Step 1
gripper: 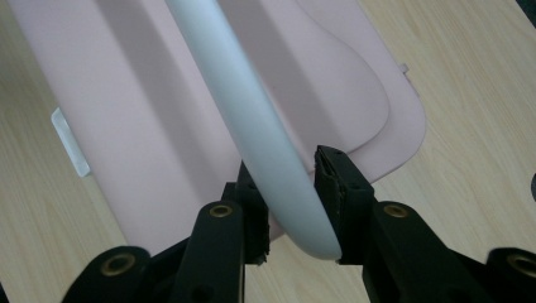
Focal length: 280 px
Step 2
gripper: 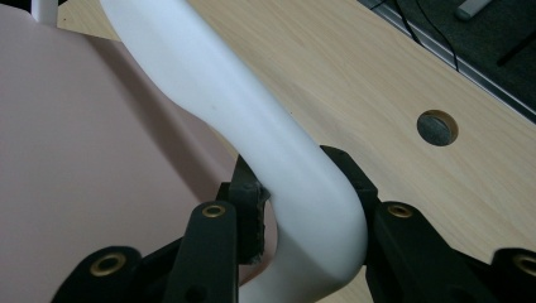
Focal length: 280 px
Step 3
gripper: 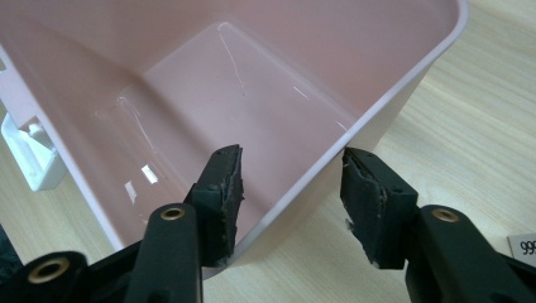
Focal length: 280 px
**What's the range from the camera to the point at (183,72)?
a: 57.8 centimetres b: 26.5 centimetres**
b

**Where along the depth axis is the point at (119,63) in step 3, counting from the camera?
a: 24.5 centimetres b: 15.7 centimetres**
a

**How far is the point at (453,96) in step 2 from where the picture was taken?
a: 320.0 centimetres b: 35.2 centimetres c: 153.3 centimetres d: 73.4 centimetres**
b

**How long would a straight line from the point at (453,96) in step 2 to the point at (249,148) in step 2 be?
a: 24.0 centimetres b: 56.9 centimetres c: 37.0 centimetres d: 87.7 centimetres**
c

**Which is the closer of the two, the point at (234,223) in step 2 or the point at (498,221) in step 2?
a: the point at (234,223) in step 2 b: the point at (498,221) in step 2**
a

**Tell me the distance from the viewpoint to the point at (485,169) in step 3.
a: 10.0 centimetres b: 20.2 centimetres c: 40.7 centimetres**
b

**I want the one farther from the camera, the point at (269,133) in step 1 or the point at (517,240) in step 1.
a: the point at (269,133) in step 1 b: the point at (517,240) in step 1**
b

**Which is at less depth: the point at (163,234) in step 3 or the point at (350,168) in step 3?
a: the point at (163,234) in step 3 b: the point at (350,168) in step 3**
a

